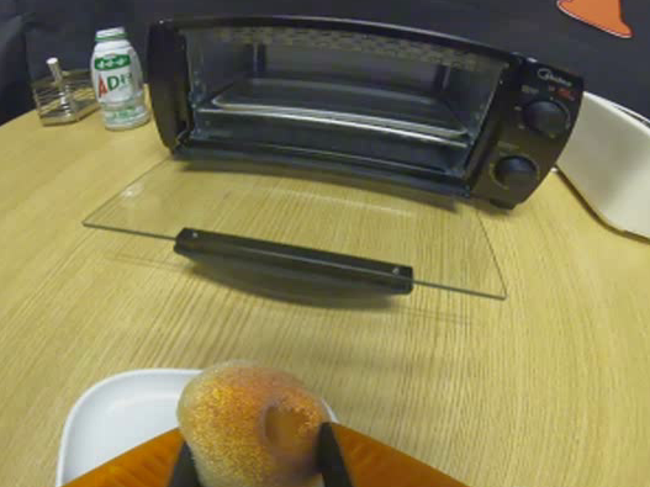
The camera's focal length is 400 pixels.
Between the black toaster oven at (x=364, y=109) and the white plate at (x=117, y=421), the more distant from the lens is the black toaster oven.
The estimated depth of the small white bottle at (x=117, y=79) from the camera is 42.4 centimeters.
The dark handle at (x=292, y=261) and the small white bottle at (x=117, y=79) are 39.9 centimeters apart.
